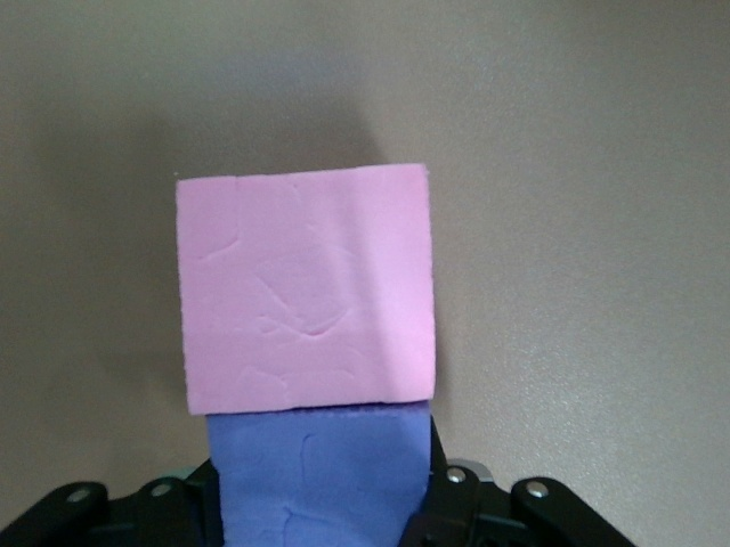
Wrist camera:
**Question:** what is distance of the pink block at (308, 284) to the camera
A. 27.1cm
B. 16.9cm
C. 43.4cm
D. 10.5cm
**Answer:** D

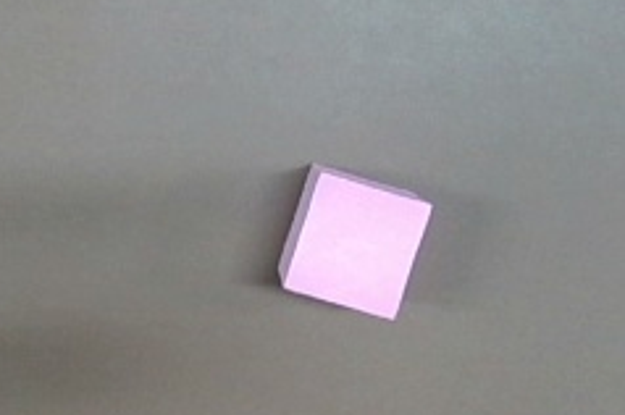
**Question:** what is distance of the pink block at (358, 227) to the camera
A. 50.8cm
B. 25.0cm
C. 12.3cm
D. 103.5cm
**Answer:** A

